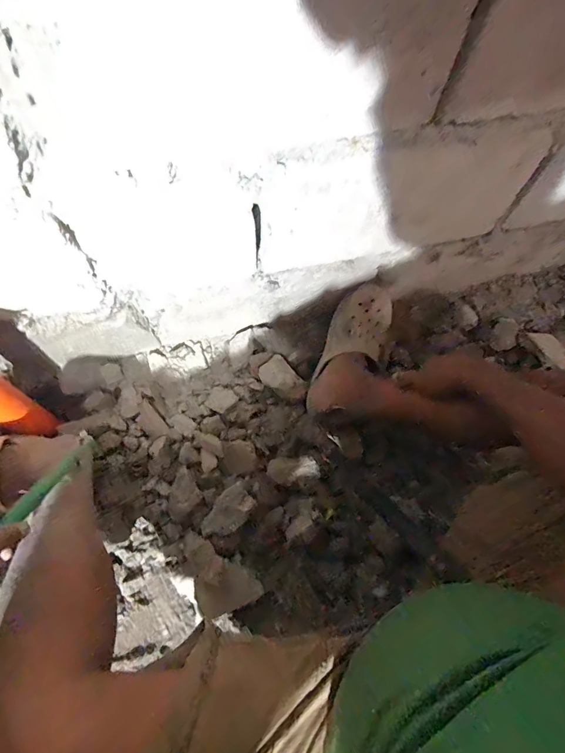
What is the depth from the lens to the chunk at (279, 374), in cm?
72.4
